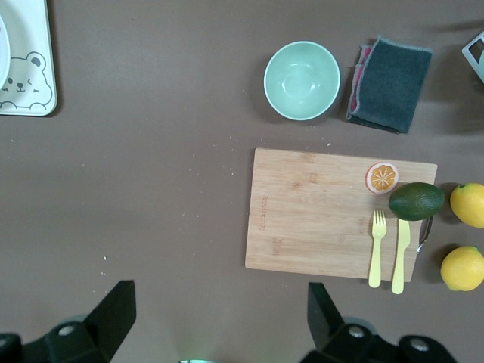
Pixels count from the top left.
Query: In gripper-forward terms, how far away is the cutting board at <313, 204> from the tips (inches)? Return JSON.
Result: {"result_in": 14.8}
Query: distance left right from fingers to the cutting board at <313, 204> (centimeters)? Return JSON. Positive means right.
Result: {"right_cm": 14.3}
